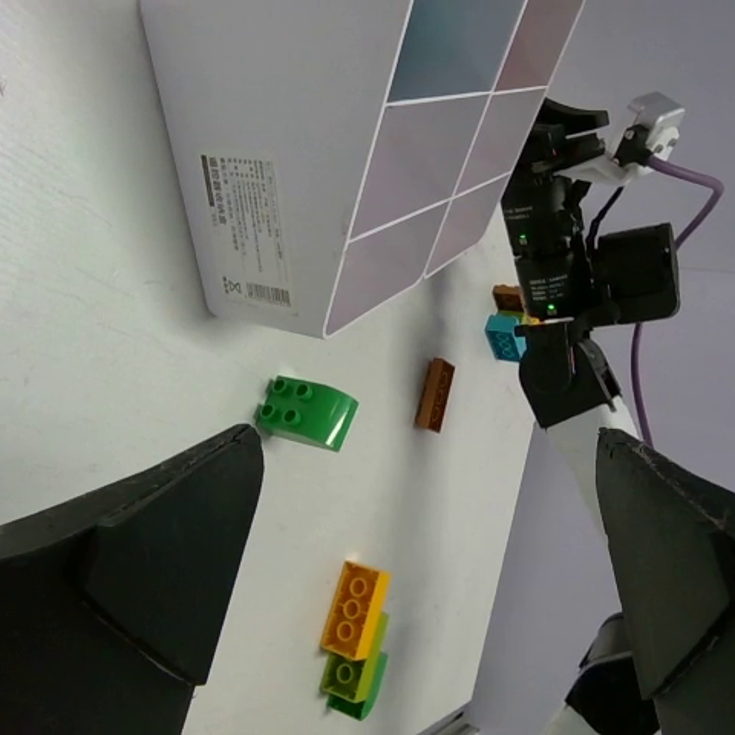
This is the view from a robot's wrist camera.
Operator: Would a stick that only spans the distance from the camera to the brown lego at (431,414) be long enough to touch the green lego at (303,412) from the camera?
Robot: yes
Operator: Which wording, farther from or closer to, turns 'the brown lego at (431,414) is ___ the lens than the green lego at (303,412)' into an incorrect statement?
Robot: closer to
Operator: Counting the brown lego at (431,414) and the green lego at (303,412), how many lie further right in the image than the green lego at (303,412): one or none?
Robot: one
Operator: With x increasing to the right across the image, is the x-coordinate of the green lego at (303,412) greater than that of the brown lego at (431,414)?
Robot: no
